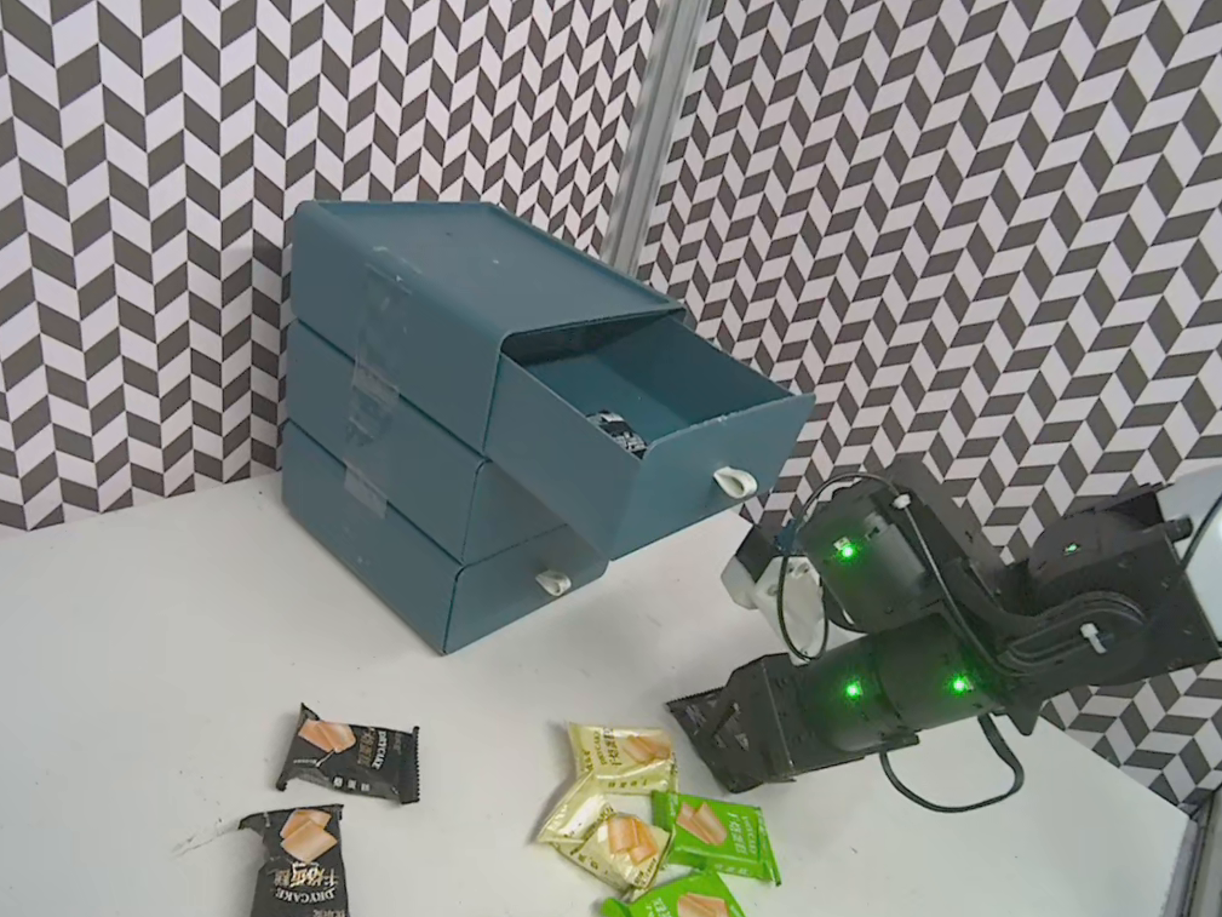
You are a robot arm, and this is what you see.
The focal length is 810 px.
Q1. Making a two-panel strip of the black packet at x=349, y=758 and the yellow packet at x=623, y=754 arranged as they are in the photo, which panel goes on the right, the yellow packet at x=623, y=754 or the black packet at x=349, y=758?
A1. The yellow packet

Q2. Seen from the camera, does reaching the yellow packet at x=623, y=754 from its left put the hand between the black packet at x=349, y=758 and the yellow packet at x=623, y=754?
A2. Yes

